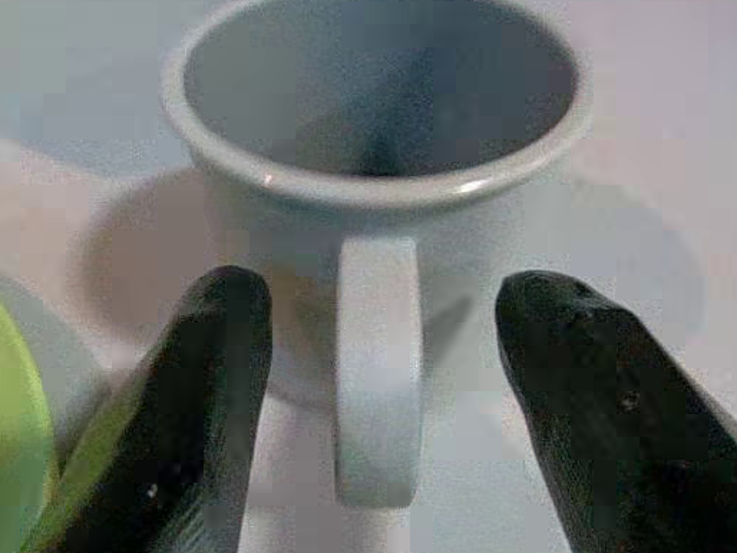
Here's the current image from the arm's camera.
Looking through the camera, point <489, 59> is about 13.3 centimeters away.
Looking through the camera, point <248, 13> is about 12.4 centimeters away.
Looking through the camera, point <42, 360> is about 14.9 centimeters away.
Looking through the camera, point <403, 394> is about 8.4 centimeters away.
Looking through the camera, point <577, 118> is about 10.3 centimeters away.
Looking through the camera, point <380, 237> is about 9.6 centimeters away.
